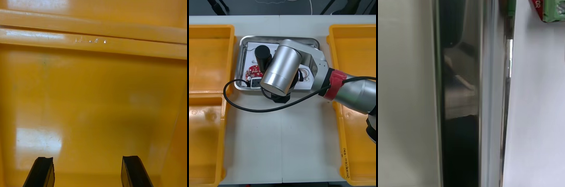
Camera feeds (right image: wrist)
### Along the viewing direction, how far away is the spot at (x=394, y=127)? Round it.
11 centimetres.

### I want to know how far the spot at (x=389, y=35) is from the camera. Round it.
9 centimetres.

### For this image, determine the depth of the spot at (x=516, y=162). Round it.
13 centimetres.

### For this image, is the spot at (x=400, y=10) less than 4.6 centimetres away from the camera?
No.

